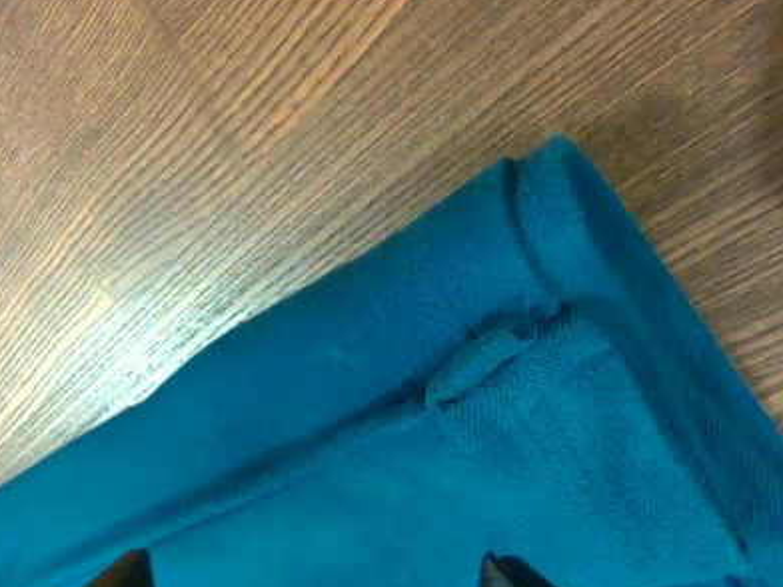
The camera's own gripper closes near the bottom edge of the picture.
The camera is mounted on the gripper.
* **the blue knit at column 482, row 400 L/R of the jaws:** right
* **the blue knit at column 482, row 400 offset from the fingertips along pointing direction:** 0.047 metres
